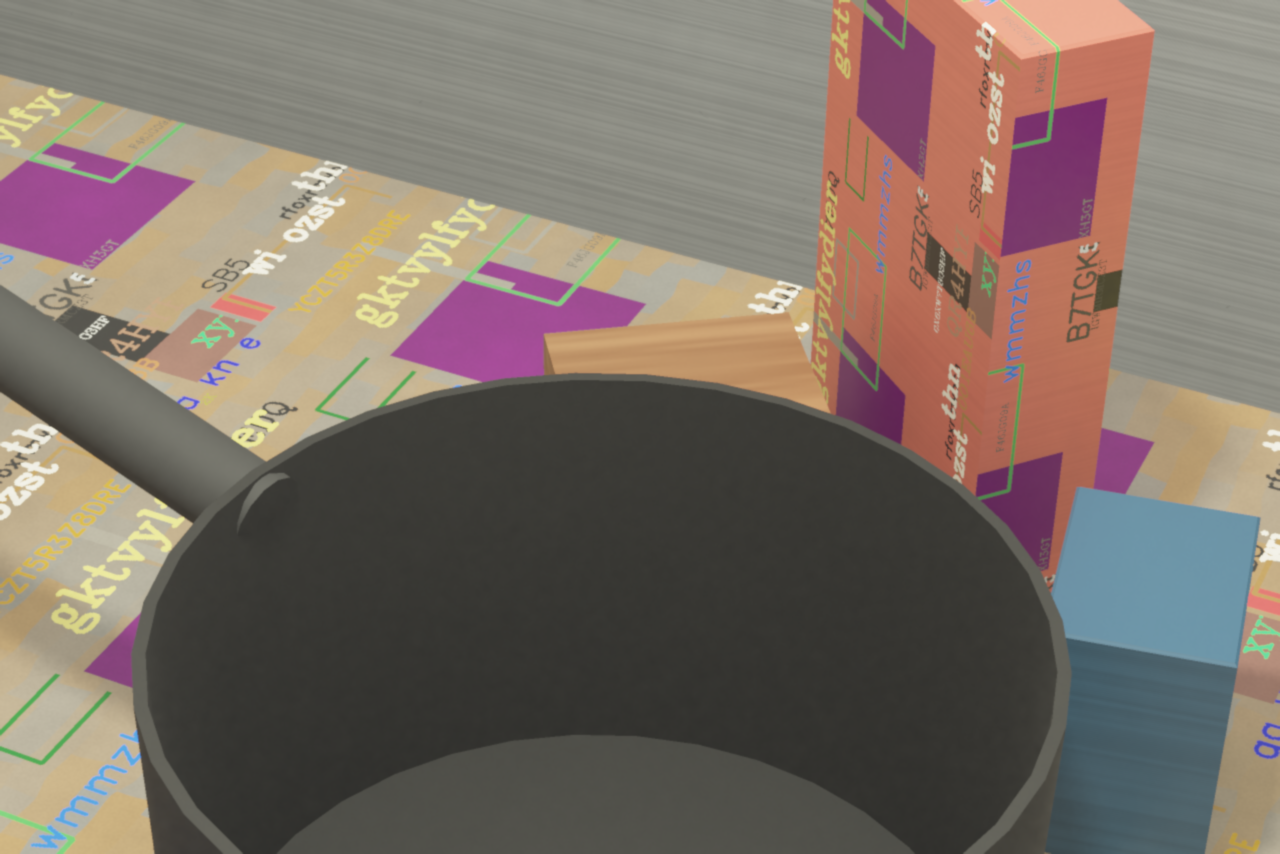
range to the box located at (980, 238): 74.6 cm
point (386, 808) distance from lens: 74.9 cm
viewer distance to point (833, 198): 82.1 cm
lens-to-point (334, 788) distance: 74.7 cm
point (922, 438) z distance from camera: 80.4 cm
